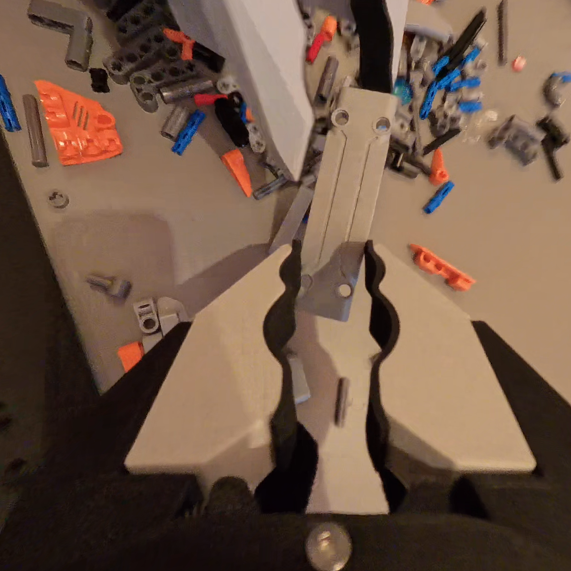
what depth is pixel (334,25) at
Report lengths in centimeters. 20.4 centimeters
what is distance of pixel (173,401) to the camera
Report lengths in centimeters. 7.6 centimeters
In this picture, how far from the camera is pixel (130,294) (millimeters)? 180 millimeters
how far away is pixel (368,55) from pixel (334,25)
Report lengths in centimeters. 7.3 centimeters
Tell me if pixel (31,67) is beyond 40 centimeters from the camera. no
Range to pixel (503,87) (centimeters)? 22.7 centimeters
